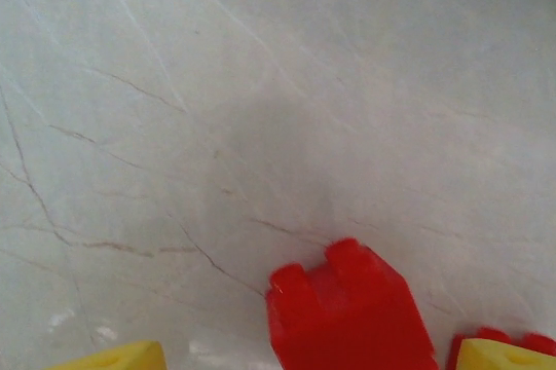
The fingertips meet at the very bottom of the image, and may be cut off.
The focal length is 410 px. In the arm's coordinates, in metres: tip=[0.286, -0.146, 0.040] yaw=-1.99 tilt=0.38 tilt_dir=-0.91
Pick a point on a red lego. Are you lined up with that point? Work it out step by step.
Red lego: at (339, 321)
Where the gripper would land: (311, 361)
Offset right in the picture ≈ 0.005 m
Offset up in the picture ≈ 0.012 m
Picture right, in the arm's axes = (cos(yaw), sin(yaw)) = (cos(-1.99), sin(-1.99)) = (-0.407, -0.913)
Picture up, in the arm's axes = (-sin(yaw), cos(yaw)) = (0.913, -0.407)
Move = offset right * picture right + offset up * picture up = 0.005 * (-0.407, -0.913) + 0.012 * (0.913, -0.407) = (0.009, -0.009) m
Target = tip + move = (0.286, -0.146) + (0.009, -0.009) = (0.295, -0.155) m
Distance to move = sqrt(0.009^2 + (-0.009)^2) = 0.013 m
Lined up (within 0.02 m)? 0.013 < 0.02, so yes
